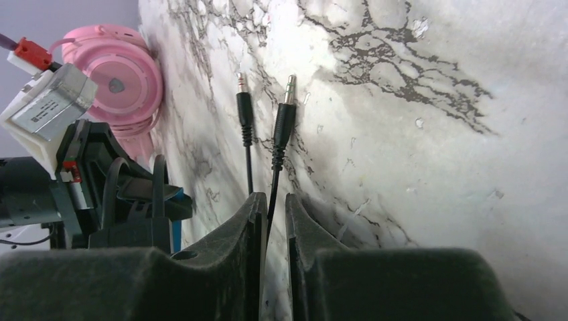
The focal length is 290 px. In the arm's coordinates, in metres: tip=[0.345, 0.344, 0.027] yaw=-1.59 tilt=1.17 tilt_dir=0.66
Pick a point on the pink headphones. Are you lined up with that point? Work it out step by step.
Pink headphones: pixel (120, 81)
Where the gripper would land, going straight down: (294, 196)
Error right in the picture ≈ -0.268 m
Error up in the picture ≈ 0.102 m
Picture right, in the arm's axes = (cos(yaw), sin(yaw)) = (cos(-1.59), sin(-1.59)) = (-0.019, -1.000)
Picture up, in the arm's axes = (-sin(yaw), cos(yaw)) = (1.000, -0.019)
Move = error right × picture right + error up × picture up = -0.268 × (-0.019, -1.000) + 0.102 × (1.000, -0.019) = (0.107, 0.266) m
Goal = tip + move = (0.345, 0.344) + (0.107, 0.266) = (0.452, 0.610) m
Distance to move = √(0.107² + 0.266²) = 0.287 m
Lined up (within 0.02 m)? 0.287 ≥ 0.02, so no
